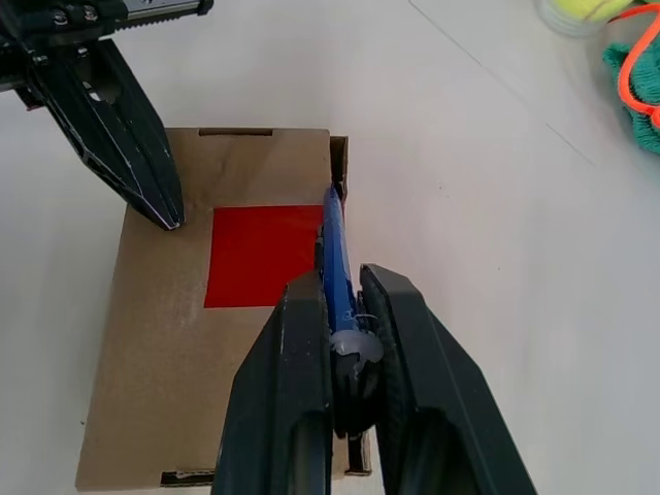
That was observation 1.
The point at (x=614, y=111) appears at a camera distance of thirty centimetres.
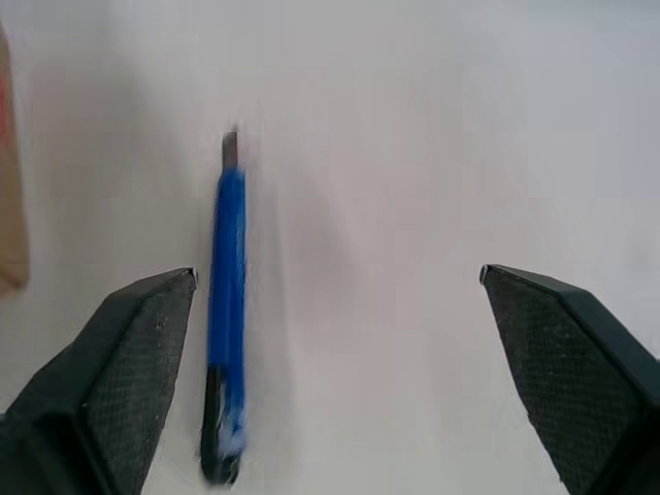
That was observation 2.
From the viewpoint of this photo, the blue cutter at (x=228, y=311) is sixteen centimetres away.
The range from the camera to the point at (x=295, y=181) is twenty centimetres.
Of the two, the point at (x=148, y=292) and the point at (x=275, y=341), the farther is the point at (x=275, y=341).
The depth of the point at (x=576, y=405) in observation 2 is seven centimetres.
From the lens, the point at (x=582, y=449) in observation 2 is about seven centimetres away.
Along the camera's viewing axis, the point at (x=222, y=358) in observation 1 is fourteen centimetres out.
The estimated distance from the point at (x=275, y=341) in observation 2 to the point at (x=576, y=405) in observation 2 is eleven centimetres.
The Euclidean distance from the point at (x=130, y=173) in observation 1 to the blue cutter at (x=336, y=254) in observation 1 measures nine centimetres.
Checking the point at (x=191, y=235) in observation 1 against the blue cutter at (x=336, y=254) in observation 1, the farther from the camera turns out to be the point at (x=191, y=235) in observation 1.
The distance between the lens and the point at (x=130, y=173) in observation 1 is fifteen centimetres.
